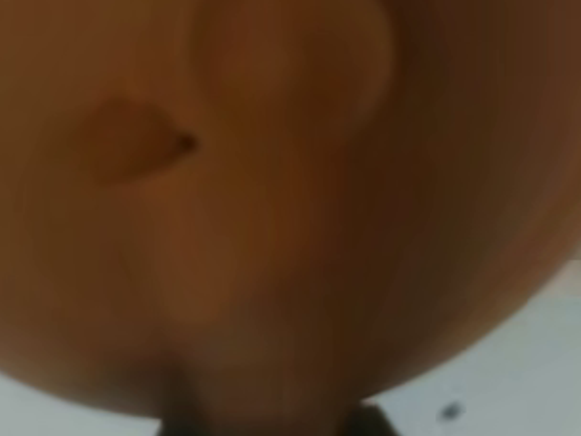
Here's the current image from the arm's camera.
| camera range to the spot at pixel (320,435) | 11.0 cm. |
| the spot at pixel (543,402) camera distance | 31.5 cm. |
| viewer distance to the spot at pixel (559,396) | 31.6 cm. |
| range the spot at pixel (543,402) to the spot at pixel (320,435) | 21.7 cm. |
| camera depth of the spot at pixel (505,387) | 31.0 cm. |
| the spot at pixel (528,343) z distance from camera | 30.7 cm. |
